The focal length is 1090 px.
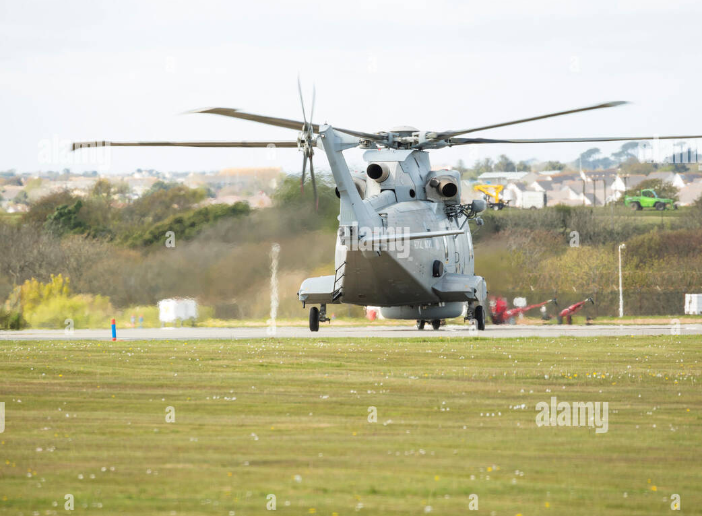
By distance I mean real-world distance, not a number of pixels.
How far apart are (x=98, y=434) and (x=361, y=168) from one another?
76.7 ft

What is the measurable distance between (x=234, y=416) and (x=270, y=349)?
14647 millimetres

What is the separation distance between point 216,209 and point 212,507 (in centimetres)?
4638

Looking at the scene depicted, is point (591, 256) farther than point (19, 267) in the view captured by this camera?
Yes

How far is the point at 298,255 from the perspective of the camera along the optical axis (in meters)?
50.6

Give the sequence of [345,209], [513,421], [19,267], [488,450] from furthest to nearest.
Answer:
[19,267] > [345,209] > [513,421] > [488,450]

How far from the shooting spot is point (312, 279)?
40124mm

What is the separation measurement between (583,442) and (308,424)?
419cm

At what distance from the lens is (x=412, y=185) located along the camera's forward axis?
3840cm

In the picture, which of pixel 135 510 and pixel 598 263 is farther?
pixel 598 263

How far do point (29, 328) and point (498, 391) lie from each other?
3737 centimetres

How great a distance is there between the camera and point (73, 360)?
28.9 m

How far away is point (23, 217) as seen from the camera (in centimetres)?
6607

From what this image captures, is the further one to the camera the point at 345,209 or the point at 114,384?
the point at 345,209

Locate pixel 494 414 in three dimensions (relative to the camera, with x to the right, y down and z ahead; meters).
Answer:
(2.30, 2.52, 17.51)

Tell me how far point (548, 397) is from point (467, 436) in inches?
193

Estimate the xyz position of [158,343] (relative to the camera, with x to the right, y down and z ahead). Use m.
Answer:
(-6.19, 2.76, 35.26)

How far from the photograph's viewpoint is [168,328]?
164ft

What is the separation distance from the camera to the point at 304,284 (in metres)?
40.2

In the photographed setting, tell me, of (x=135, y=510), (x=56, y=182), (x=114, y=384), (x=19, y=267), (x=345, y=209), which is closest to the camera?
(x=135, y=510)

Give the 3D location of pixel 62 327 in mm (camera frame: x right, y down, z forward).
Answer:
(-13873, 3321, 52788)

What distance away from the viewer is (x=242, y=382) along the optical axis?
2244 cm

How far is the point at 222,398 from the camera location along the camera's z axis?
19662 mm
